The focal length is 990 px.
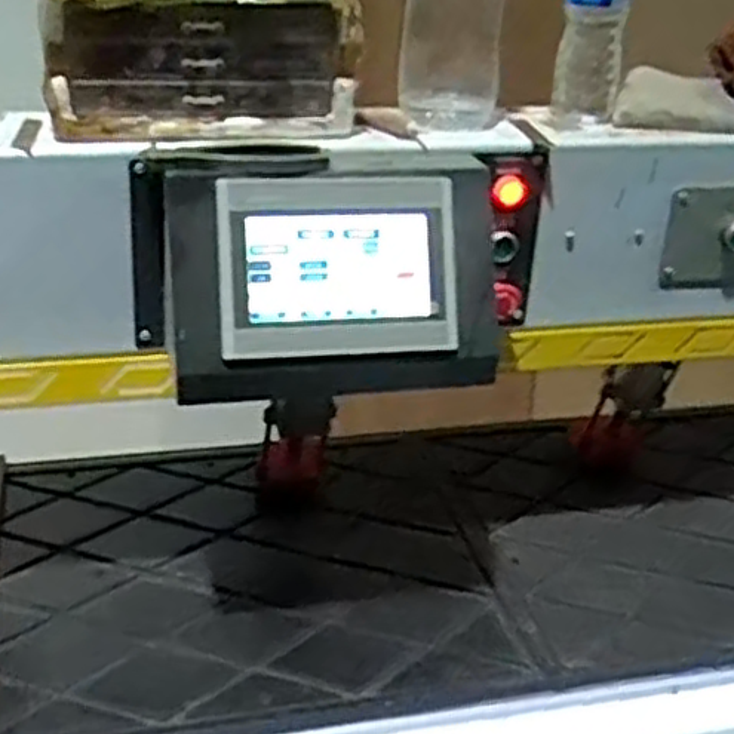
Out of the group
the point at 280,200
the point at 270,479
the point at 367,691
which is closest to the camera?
the point at 280,200

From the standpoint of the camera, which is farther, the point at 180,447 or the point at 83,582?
the point at 180,447

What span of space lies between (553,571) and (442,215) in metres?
0.45

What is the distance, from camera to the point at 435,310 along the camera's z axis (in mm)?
834

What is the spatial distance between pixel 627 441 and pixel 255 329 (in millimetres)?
680

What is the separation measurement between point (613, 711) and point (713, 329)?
40.7 centimetres

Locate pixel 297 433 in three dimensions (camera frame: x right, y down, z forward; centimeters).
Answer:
(-7.8, 7.4, 111.1)

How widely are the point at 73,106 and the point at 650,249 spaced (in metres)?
0.57

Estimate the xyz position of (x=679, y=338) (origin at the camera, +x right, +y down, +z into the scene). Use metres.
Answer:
(0.330, -0.031, 1.062)

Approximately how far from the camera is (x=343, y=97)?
2.806 feet

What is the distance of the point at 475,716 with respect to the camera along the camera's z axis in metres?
0.95

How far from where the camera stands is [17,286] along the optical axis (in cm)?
86.7

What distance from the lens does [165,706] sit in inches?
34.78

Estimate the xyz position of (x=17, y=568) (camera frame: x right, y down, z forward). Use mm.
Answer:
(-378, 217, 1066)

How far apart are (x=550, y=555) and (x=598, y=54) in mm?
527

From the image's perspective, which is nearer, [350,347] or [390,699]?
[350,347]

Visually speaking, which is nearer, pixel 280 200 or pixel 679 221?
pixel 280 200

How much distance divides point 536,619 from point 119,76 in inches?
26.14

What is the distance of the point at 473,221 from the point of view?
0.85 m

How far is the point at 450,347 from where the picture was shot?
831 mm

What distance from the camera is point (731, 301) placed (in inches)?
42.24

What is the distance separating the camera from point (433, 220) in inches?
32.32

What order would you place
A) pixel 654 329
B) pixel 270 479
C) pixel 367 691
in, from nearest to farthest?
pixel 367 691
pixel 654 329
pixel 270 479
